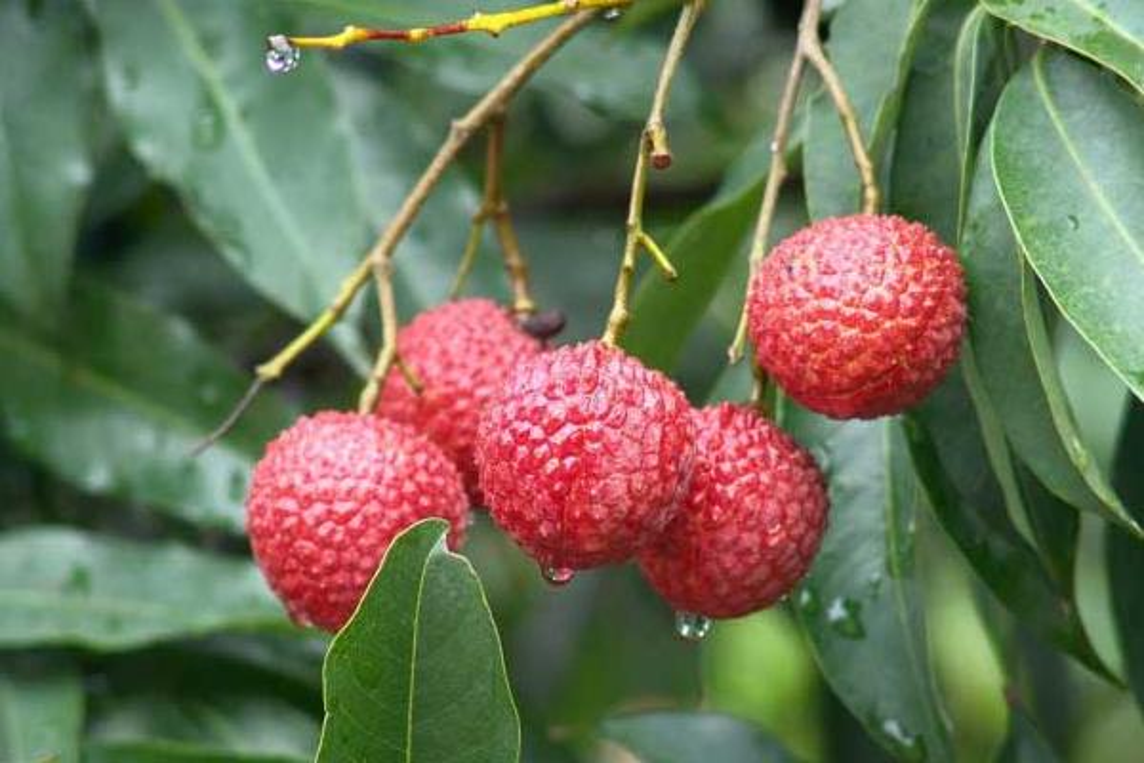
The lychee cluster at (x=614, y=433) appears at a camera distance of 0.48 m.
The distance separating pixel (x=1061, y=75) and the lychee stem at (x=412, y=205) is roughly 0.11 m.
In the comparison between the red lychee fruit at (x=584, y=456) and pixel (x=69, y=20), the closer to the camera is the red lychee fruit at (x=584, y=456).
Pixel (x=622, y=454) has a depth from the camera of 0.48 m.
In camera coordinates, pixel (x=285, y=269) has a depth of 0.61 m.
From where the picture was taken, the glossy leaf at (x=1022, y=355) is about 0.49 m away.
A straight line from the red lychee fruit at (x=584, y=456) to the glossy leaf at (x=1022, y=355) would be 0.07 m long.
